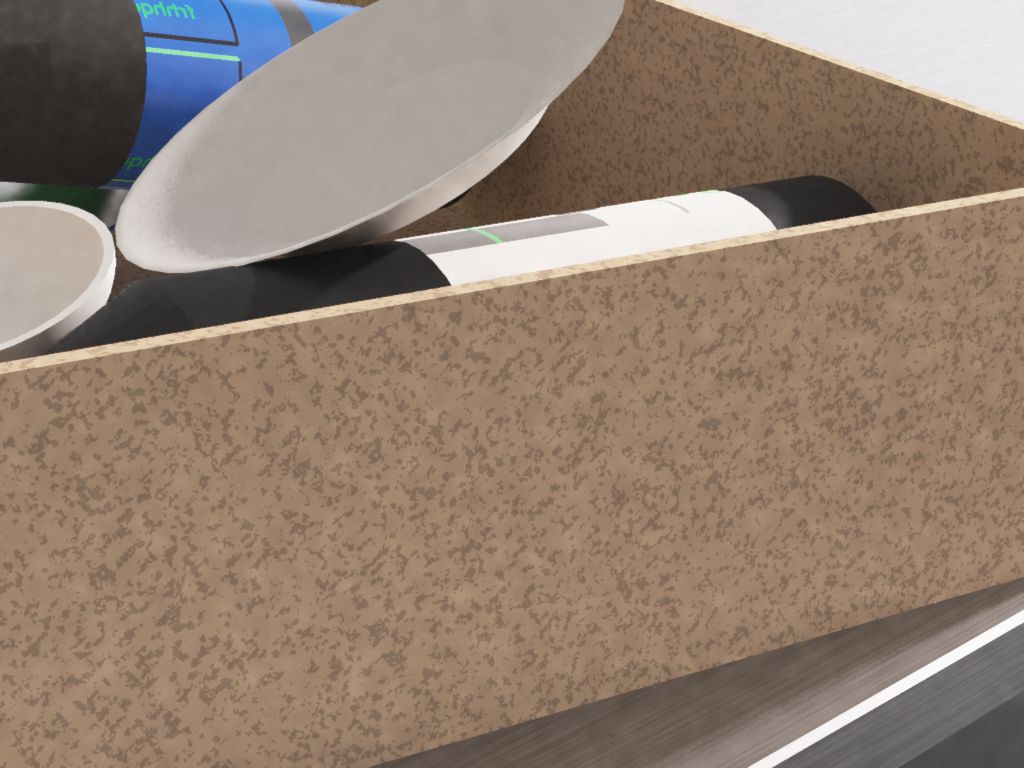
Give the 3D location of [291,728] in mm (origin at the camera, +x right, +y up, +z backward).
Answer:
(-53, -82, -543)

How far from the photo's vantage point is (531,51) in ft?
2.31

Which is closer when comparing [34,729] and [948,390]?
[34,729]

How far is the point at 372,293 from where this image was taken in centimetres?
62.2

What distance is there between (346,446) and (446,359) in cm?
3.1

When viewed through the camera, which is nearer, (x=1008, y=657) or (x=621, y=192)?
(x=1008, y=657)

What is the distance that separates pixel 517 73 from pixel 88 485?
0.26 m

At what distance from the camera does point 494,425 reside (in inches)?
21.46

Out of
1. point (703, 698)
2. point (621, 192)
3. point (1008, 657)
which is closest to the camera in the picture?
point (703, 698)

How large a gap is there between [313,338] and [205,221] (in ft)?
0.67

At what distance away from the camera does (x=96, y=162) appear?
2.613 feet

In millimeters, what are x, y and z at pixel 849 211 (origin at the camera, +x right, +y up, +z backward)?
(105, 54, -709)

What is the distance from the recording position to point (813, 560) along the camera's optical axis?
0.62 meters

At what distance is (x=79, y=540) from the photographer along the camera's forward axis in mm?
494

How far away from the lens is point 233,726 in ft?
1.75

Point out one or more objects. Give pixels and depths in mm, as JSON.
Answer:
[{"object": "plate", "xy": [358, 130], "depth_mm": 722}]

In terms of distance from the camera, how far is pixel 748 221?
69.1 cm

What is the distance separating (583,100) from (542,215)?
59 mm
